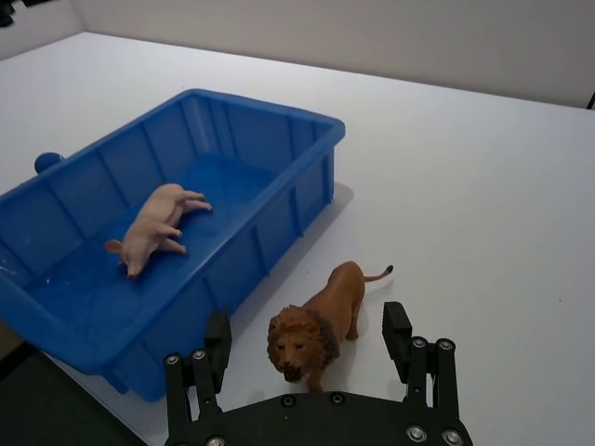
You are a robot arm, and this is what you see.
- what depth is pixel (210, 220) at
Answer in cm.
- 32.3 cm
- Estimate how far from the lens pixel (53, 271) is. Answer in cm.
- 29.3 cm
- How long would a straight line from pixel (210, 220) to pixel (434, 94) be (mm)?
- 330 mm
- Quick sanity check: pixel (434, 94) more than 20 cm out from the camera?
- yes
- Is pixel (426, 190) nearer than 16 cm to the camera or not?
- no
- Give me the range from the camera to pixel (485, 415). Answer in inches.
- 7.7 in
